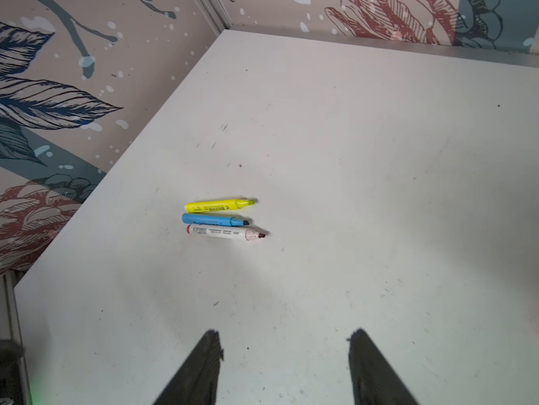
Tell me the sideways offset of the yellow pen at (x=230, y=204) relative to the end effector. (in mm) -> 75 millimetres left
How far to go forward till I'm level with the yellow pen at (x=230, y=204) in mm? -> 268 millimetres
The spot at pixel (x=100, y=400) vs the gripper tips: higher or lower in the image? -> lower
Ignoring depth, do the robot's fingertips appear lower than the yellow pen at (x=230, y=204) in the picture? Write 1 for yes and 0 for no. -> 1
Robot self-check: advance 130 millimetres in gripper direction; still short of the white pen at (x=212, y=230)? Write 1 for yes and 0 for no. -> 1
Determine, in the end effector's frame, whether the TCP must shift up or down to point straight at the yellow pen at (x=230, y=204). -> down
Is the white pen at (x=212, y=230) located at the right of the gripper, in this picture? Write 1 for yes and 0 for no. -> 0
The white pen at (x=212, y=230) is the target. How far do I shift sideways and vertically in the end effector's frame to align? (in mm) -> 98 millimetres left / 122 millimetres down
